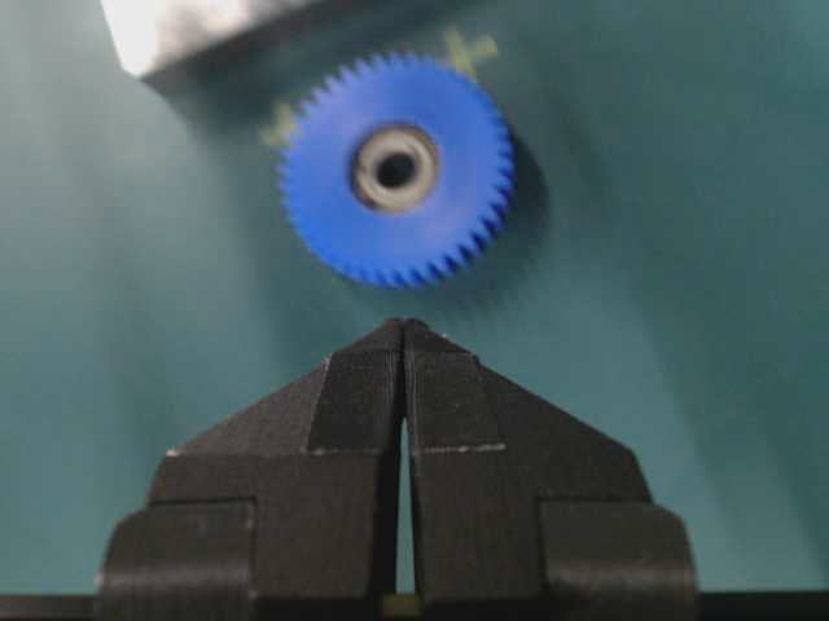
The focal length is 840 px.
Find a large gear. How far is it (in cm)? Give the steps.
Location: (398, 161)
Edge pixels: (281, 171), (512, 171)
Size in pixels = 512 - 281 = 231 px
Real size: about 8.3 cm
Depth = focal length * real size / size in pixels = 840 * 8.3 / 231 = 30.2 cm
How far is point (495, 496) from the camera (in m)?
0.082
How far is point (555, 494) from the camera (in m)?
0.081
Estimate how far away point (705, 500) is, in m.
0.280
